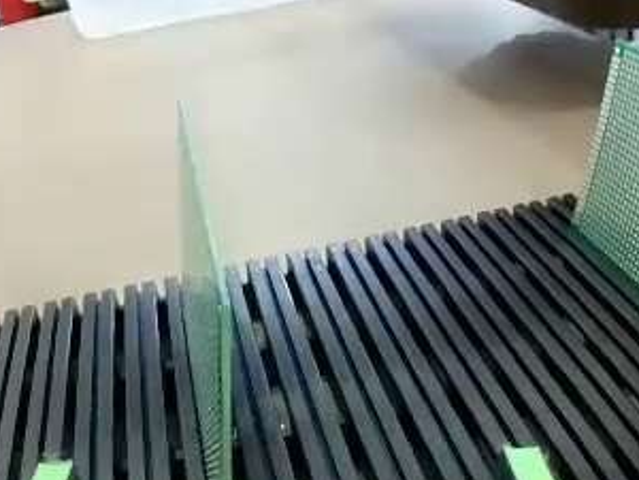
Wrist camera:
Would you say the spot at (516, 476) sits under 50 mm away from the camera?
no
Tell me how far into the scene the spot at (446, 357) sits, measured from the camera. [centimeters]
approx. 23.0 cm
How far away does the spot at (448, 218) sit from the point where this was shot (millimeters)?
approx. 302 mm
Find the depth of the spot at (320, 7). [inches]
approx. 29.6 in
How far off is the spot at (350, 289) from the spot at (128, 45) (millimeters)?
approx. 527 mm
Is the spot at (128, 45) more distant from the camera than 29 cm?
yes
